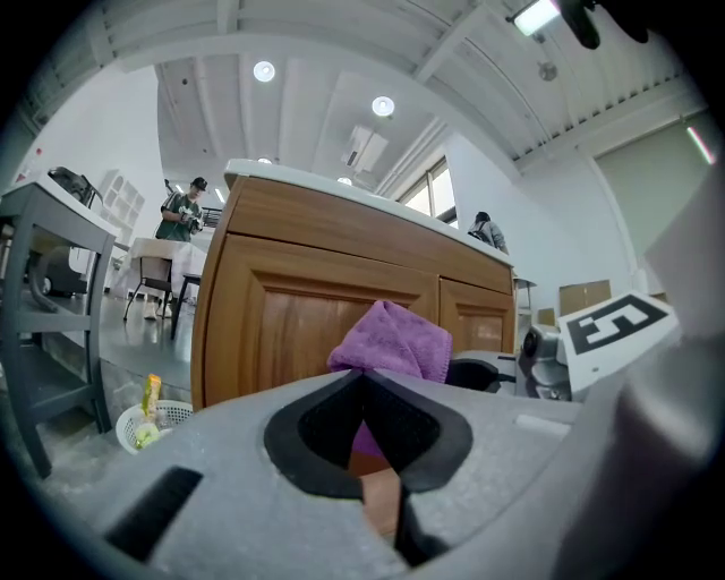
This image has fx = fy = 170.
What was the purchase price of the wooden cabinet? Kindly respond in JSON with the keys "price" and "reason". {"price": null, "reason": "The purchase price of the cabinet cannot be determined from the photograph."}
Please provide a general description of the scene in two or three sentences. The photograph is a wide, fisheye view of a bright indoor room with a high white ceiling and several lights. A gripper with dark tips occupies the foreground, in front of a purple cloth and a brown wooden cabinet with a pale top. Two people are visible in the background, and a grey stand and a white basket are on the left.
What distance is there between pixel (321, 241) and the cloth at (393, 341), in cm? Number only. 12.6
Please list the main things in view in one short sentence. In view are a gripper, a purple cloth, a wooden cabinet, a white basket, a grey stand, a chair, cardboard boxes, a black-and-white marker and two people.
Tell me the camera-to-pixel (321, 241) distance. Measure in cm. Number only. 18.1
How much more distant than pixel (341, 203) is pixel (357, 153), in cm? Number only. 422.9
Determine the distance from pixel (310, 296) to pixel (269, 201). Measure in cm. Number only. 11.5
